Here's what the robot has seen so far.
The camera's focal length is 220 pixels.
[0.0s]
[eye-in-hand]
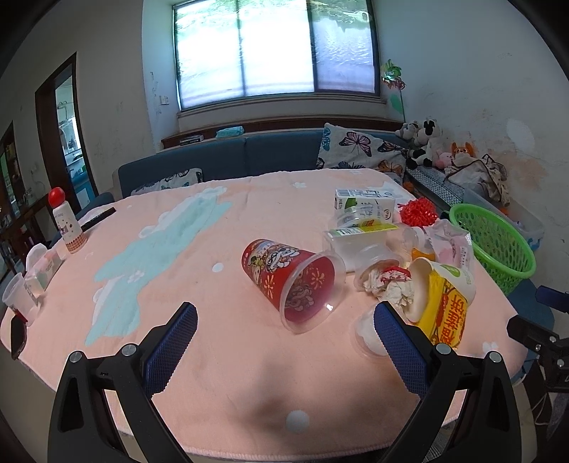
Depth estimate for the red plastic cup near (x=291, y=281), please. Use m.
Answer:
~0.190 metres
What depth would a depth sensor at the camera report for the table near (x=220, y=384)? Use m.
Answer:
~0.179 metres
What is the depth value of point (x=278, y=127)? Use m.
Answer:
~1.493 metres
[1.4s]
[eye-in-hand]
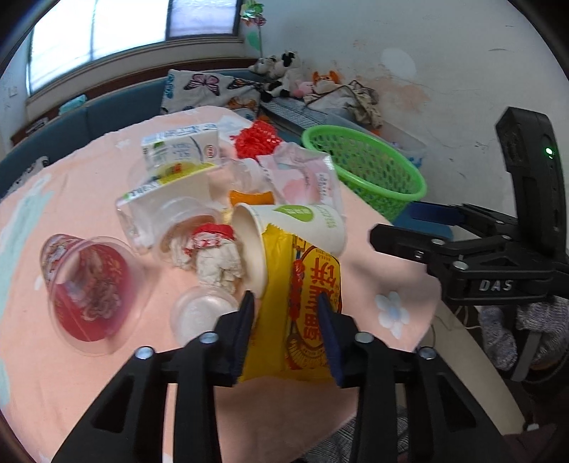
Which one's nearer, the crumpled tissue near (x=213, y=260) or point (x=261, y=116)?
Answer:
the crumpled tissue near (x=213, y=260)
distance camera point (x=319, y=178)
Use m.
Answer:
~0.274 metres
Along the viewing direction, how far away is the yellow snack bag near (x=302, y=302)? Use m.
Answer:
~0.117 metres
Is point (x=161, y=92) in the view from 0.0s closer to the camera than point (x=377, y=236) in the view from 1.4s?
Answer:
no
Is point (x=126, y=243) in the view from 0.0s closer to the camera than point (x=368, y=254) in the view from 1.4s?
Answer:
no
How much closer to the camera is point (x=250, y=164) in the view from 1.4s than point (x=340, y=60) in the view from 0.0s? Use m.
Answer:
1.307 metres
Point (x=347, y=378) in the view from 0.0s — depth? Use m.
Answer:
~0.177 metres
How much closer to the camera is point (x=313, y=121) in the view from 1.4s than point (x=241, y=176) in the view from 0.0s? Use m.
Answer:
0.387 metres
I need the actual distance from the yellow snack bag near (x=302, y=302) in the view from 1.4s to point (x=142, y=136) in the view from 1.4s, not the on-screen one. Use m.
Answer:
~0.500 metres
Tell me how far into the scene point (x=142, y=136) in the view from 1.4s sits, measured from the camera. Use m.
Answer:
~0.377 metres
